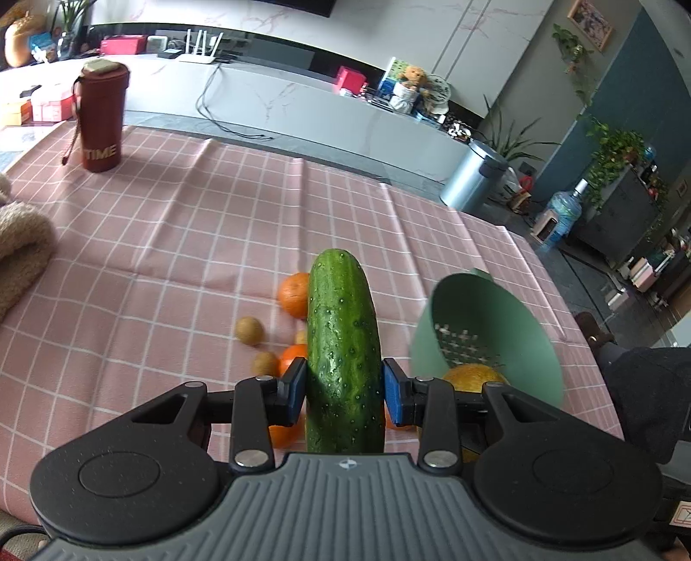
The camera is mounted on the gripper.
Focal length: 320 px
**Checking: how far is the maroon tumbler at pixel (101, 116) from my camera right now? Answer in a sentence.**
Measured from the camera, the maroon tumbler at pixel (101, 116) is 29.4 centimetres away.

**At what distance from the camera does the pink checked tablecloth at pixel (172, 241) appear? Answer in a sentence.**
Along the camera's viewing axis, the pink checked tablecloth at pixel (172, 241) is 32.7 centimetres out.

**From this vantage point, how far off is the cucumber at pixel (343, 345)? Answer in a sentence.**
In camera coordinates, the cucumber at pixel (343, 345) has a depth of 14.0 centimetres.

